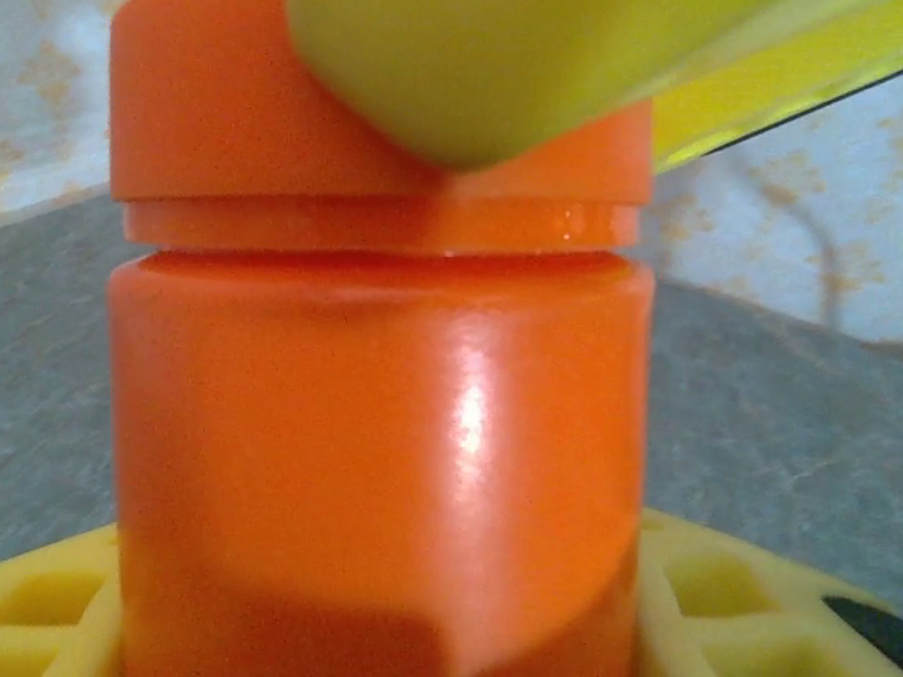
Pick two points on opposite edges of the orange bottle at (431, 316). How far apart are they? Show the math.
True size ~ 5.0 cm
Edges: (111, 316), (648, 316)
Size in pixels = 648 - 111 = 537 px
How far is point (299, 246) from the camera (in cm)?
5.2
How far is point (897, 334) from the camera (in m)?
0.545
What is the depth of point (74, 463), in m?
0.307
